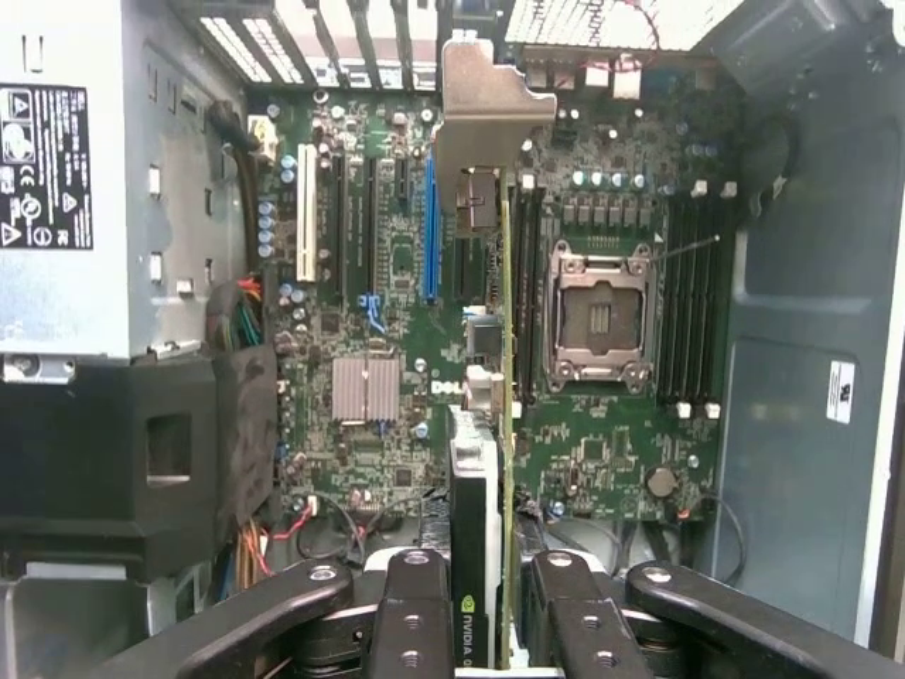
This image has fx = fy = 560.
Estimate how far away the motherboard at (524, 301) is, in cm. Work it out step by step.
Actual span ≈ 31.3 cm
Edge pixels: (265, 315), (729, 290)
Apparent span = √((729 - 265)² + (315 - 290)²) = 465 px
Depth = focal length × actual span / apparent span = 560 × 31.3 / 465 = 37.7 cm
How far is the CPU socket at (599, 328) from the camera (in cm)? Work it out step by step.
Actual span ≈ 8.4 cm
Edge pixels: (597, 381), (602, 257)
Apparent span = √((602 - 597)² + (381 - 257)²) = 124 px
Depth = focal length × actual span / apparent span = 560 × 8.4 / 124 = 37.9 cm
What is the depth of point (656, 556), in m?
0.414
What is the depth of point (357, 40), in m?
0.289
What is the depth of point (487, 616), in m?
0.122
